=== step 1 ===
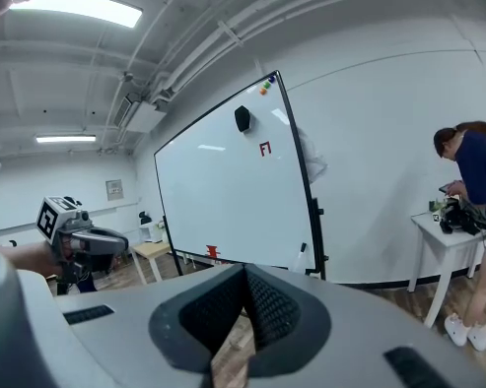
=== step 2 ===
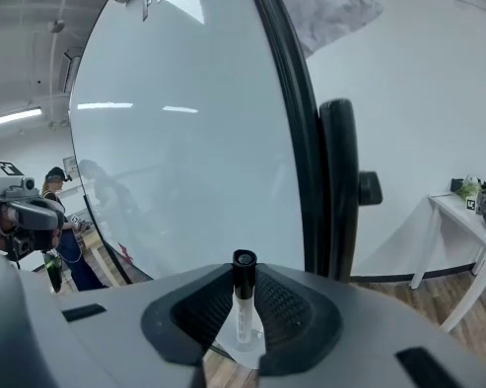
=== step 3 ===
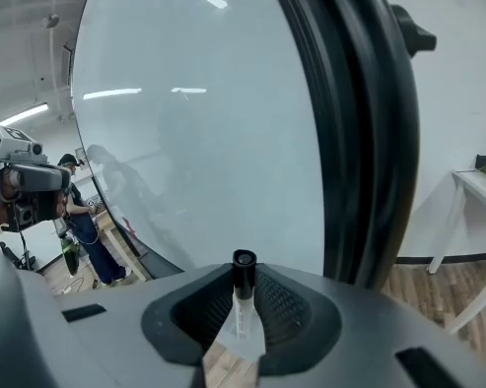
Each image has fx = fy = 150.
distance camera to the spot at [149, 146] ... 0.15 meters
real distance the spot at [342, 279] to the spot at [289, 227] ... 0.06 meters
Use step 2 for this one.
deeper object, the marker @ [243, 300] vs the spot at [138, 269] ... The spot at [138, 269]
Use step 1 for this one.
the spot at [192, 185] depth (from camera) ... 0.95 meters
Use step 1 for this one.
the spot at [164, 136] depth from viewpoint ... 2.68 meters
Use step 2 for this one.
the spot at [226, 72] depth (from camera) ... 0.11 meters
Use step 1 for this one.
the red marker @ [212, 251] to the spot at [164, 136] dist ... 2.70 meters
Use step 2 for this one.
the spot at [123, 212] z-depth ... 0.32 meters
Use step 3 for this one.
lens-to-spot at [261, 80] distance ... 0.07 meters
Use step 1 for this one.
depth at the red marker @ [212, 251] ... 0.93 meters
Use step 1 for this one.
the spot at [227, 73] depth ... 1.70 meters
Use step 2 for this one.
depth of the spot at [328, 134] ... 0.08 meters
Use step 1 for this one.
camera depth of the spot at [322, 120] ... 1.23 meters
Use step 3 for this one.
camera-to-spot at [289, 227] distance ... 0.10 meters
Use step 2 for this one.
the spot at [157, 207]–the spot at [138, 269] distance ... 0.42 meters
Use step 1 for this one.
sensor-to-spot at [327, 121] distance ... 1.21 meters
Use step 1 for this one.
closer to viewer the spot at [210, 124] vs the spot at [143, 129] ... The spot at [210, 124]
